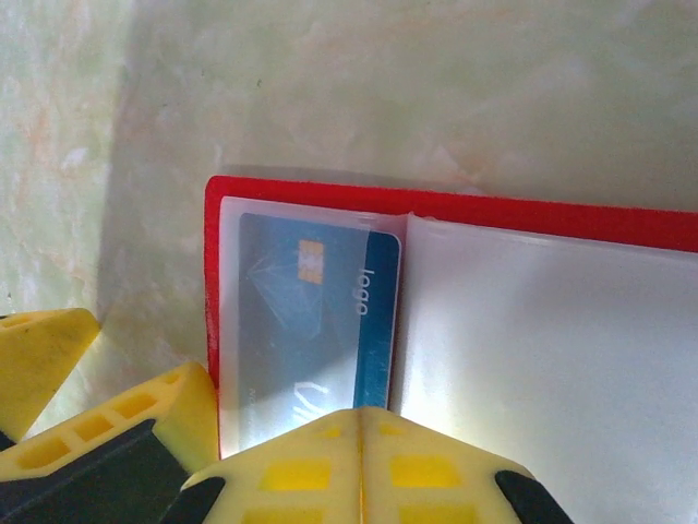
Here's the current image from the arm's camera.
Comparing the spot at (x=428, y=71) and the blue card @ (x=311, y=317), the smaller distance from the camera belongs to the spot at (x=428, y=71).
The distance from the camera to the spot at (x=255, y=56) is 12.8cm.
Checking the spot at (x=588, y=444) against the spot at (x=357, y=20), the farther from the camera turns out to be the spot at (x=357, y=20).
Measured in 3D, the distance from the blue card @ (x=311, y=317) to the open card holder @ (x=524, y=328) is 5.6cm.
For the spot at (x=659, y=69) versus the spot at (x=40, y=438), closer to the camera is the spot at (x=659, y=69).
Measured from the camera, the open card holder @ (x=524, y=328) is 8.7cm away.
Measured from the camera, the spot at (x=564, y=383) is 8.3cm away.
